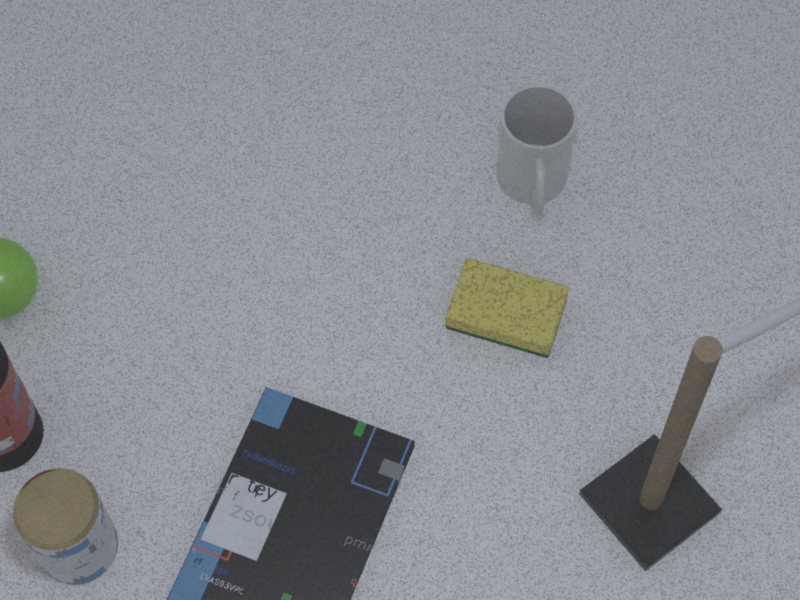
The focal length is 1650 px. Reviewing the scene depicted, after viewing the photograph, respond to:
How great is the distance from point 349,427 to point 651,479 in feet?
0.95

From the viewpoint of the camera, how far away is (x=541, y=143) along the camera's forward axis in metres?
1.69

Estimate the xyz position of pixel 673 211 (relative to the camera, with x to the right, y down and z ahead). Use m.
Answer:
(0.275, -0.089, 1.662)

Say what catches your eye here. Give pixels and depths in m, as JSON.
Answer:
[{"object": "sponge", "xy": [506, 307], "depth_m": 1.584}, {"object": "mug", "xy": [535, 126], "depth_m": 1.664}]

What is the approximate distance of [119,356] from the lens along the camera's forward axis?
5.235 feet

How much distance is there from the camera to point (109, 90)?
1732 mm

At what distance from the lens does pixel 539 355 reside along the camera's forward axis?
159.0 cm

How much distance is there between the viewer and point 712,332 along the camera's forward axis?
5.255 ft

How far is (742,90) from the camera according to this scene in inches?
67.92

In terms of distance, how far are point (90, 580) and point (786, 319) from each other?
66.0cm

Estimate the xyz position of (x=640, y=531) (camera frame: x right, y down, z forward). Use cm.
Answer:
(21.8, 21.0, 149.7)

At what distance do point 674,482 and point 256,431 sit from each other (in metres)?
0.39

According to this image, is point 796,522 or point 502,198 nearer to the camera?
point 796,522

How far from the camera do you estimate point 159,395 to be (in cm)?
157.7

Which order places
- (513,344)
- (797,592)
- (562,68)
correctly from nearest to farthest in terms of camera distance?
(797,592), (513,344), (562,68)

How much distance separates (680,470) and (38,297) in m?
0.64

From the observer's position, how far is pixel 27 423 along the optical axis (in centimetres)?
150.4

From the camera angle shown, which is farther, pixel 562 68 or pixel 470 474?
pixel 562 68
